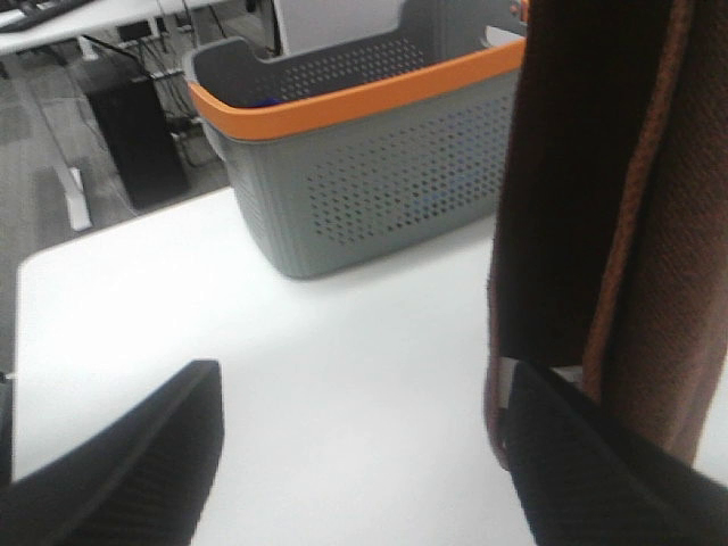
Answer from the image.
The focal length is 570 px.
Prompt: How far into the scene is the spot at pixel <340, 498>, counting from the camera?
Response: From where the picture was taken, the spot at pixel <340, 498> is about 0.313 metres away.

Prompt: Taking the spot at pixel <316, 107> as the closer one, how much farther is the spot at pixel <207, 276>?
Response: Seen from the camera, the spot at pixel <207, 276> lies further off than the spot at pixel <316, 107> by about 0.091 metres.

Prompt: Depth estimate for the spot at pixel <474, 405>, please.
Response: Along the camera's viewing axis, the spot at pixel <474, 405> is 0.349 metres out.

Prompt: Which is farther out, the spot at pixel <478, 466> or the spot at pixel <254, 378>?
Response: Of the spot at pixel <478, 466> and the spot at pixel <254, 378>, the more distant from the viewpoint is the spot at pixel <254, 378>.

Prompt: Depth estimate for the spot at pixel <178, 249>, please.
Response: The spot at pixel <178, 249> has a depth from the camera of 0.503 metres.

